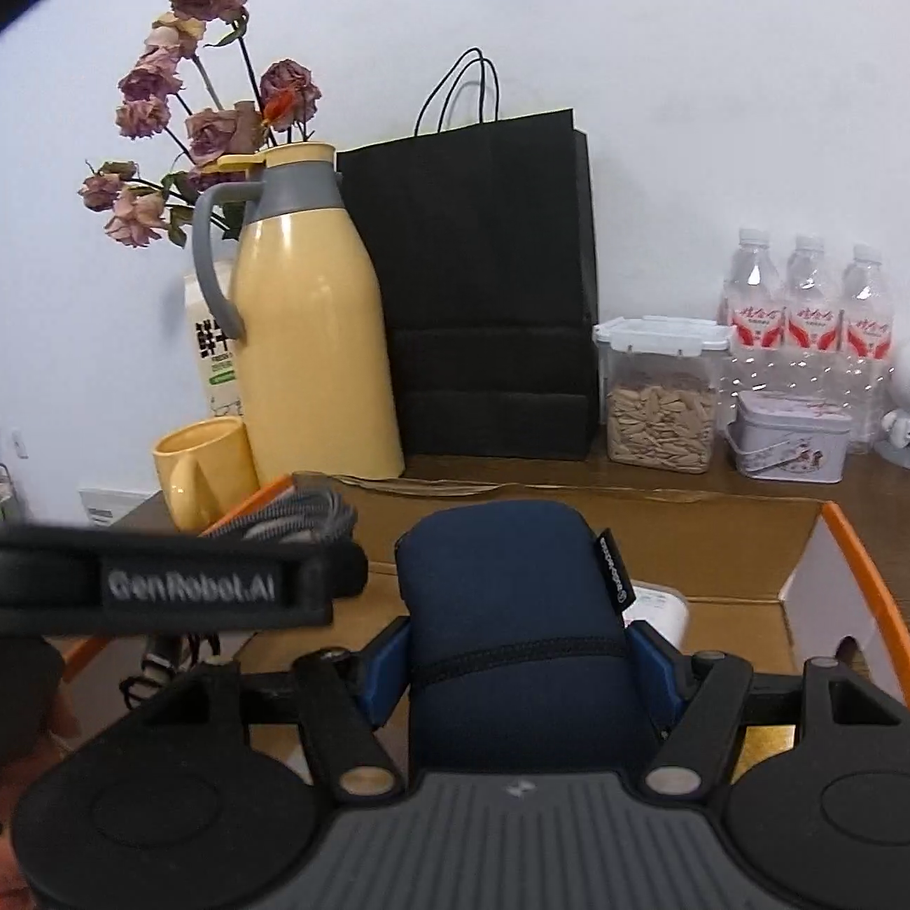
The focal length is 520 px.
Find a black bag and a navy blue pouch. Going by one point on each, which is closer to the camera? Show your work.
Black bag: at (472, 222), depth ≈ 42.0 cm
Navy blue pouch: at (519, 661), depth ≈ 11.7 cm
Depths: 11.7 < 42.0
Answer: navy blue pouch
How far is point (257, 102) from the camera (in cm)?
32.4
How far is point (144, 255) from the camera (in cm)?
62.2
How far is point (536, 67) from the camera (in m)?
0.414
